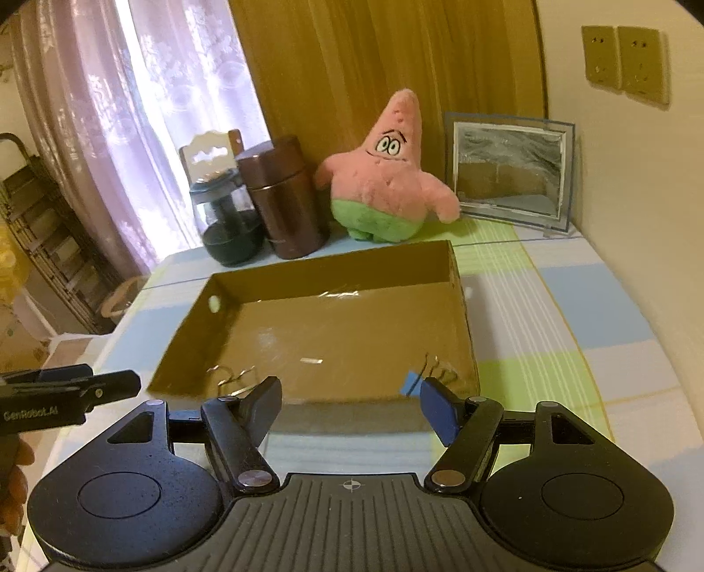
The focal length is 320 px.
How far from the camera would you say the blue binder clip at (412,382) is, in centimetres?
About 32.2cm
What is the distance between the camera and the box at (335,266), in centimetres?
About 42.7cm
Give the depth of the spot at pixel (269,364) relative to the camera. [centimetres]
About 38.6cm
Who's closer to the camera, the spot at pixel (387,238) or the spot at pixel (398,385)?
The spot at pixel (398,385)
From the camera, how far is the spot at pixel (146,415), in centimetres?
About 7.5cm
